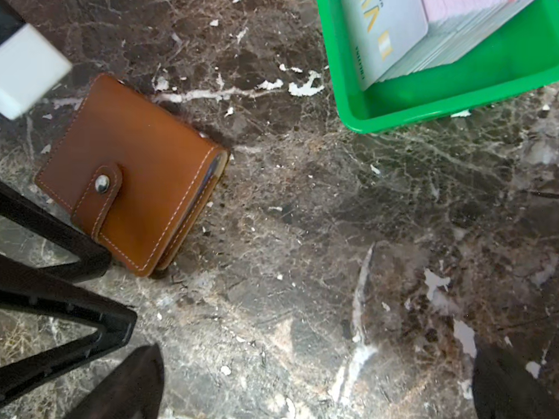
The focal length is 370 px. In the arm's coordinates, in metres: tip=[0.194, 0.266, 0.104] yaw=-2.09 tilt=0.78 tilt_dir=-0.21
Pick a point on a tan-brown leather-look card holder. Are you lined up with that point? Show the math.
Tan-brown leather-look card holder: at (133, 170)
Going straight down, the gripper lands at: (366, 318)
Error right in the picture ~ -0.129 m
Error up in the picture ~ 0.073 m
Picture right, in the arm's axes = (cos(yaw), sin(yaw)) = (cos(-2.09), sin(-2.09)) = (-0.496, -0.868)
Picture up, in the arm's axes = (-sin(yaw), cos(yaw)) = (0.868, -0.496)
Move = error right * picture right + error up * picture up = -0.129 * (-0.496, -0.868) + 0.073 * (0.868, -0.496) = (0.127, 0.076) m
Target = tip + move = (0.194, 0.266) + (0.127, 0.076) = (0.321, 0.342) m
Length of the move = sqrt(0.127**2 + 0.076**2) = 0.148 m
Lined up (within 0.02 m)? 0.148 >= 0.02, so no
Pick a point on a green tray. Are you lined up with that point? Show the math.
Green tray: at (526, 55)
Going straight down, the gripper lands at: (366, 318)
Error right in the picture ~ 0.080 m
Error up in the picture ~ 0.109 m
Picture right, in the arm's axes = (cos(yaw), sin(yaw)) = (cos(-2.09), sin(-2.09)) = (-0.496, -0.868)
Picture up, in the arm's axes = (-sin(yaw), cos(yaw)) = (0.868, -0.496)
Move = error right * picture right + error up * picture up = 0.080 * (-0.496, -0.868) + 0.109 * (0.868, -0.496) = (0.055, -0.124) m
Target = tip + move = (0.194, 0.266) + (0.055, -0.124) = (0.249, 0.142) m
Length of the move = sqrt(0.055**2 + (-0.124)**2) = 0.136 m
Lined up (within 0.02 m)? 0.136 >= 0.02, so no
